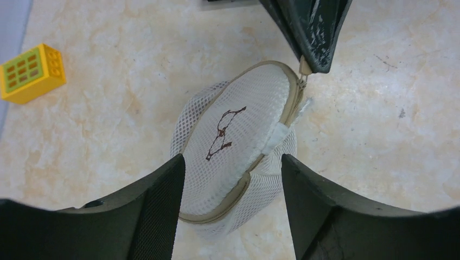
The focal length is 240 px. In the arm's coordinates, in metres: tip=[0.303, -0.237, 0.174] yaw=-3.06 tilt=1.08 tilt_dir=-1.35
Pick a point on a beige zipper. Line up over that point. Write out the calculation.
Beige zipper: pixel (210, 218)
Where the gripper would land: (239, 162)
Gap right in the picture ≈ -0.025 m
Gap up in the picture ≈ -0.040 m
Picture right, in the arm's axes = (cos(yaw), sin(yaw)) = (cos(-3.06), sin(-3.06)) = (-0.997, -0.082)
Picture up, in the arm's axes = (-sin(yaw), cos(yaw)) = (0.082, -0.997)
Move = gap right × picture right + gap up × picture up = -0.025 × (-0.997, -0.082) + (-0.040) × (0.082, -0.997) = (0.022, 0.042) m
Target = tip + move = (0.303, -0.237) + (0.022, 0.042) = (0.325, -0.195) m
Length of the move = √(0.022² + 0.042²) = 0.047 m
Already lined up (within 0.02 m)? 0.047 ≥ 0.02, so no
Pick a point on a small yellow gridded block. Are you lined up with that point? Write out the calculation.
Small yellow gridded block: pixel (32, 75)
Where the gripper would land: (239, 162)
Gap right in the picture ≈ -0.365 m
Gap up in the picture ≈ 0.147 m
Picture right, in the arm's axes = (cos(yaw), sin(yaw)) = (cos(-3.06), sin(-3.06)) = (-0.997, -0.082)
Picture up, in the arm's axes = (-sin(yaw), cos(yaw)) = (0.082, -0.997)
Move = gap right × picture right + gap up × picture up = -0.365 × (-0.997, -0.082) + 0.147 × (0.082, -0.997) = (0.376, -0.117) m
Target = tip + move = (0.303, -0.237) + (0.376, -0.117) = (0.679, -0.354) m
Length of the move = √(0.376² + (-0.117)²) = 0.394 m
Lined up (within 0.02 m)? 0.394 ≥ 0.02, so no
